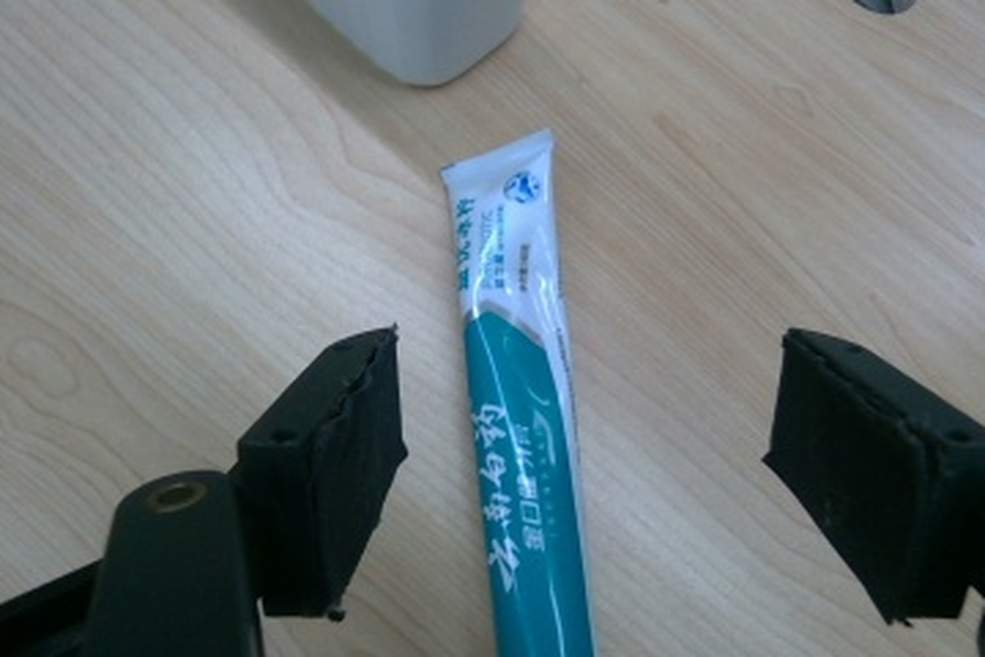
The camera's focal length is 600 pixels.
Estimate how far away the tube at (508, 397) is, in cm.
19.0
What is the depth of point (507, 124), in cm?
24.1
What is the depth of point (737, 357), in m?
0.230
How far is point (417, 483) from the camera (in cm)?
19.7
